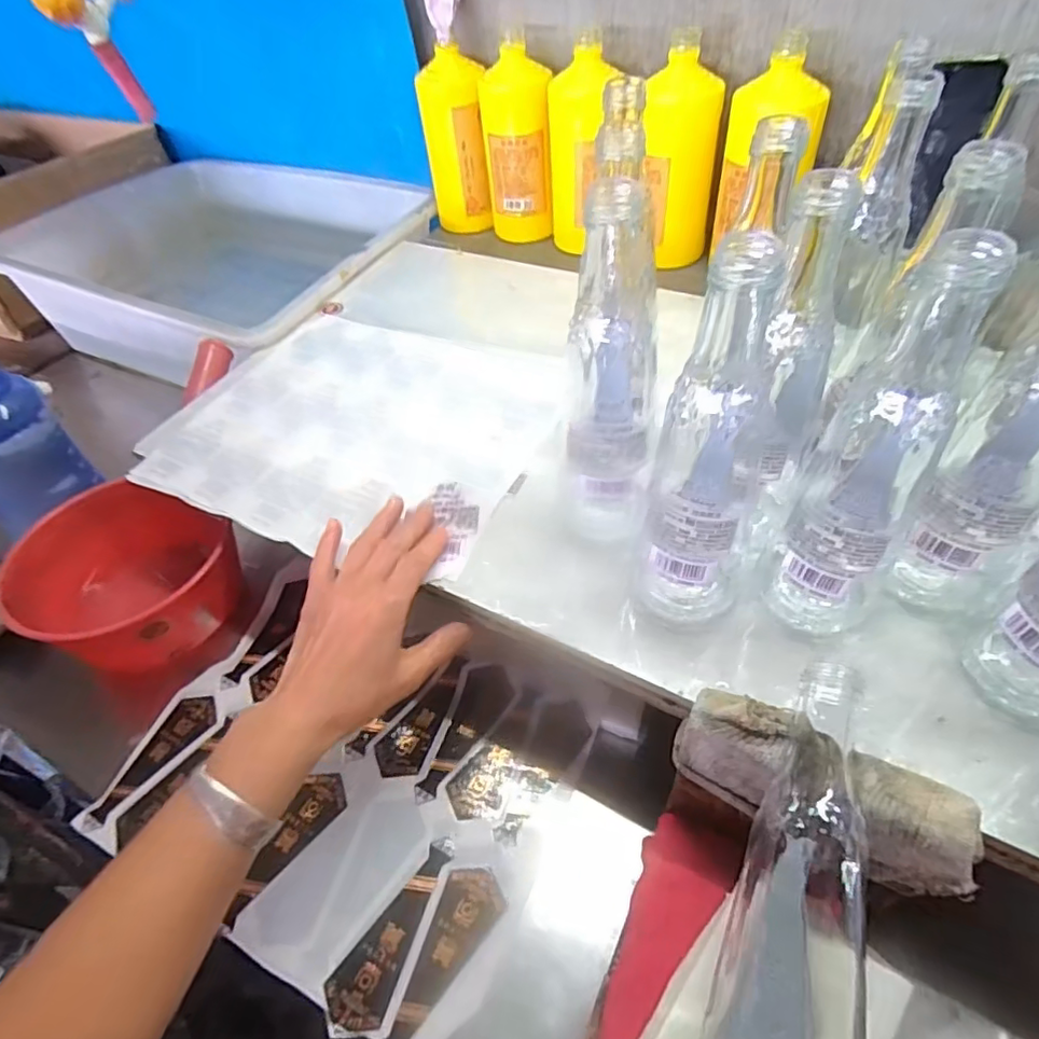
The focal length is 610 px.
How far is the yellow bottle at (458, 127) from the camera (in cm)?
70.8
